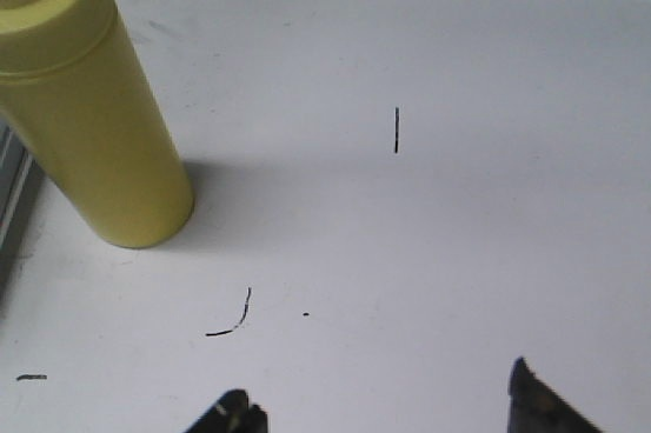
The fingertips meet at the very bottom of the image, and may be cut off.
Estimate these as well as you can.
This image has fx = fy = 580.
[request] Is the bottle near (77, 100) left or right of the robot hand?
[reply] left
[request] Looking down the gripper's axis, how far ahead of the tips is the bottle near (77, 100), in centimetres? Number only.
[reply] 14.5
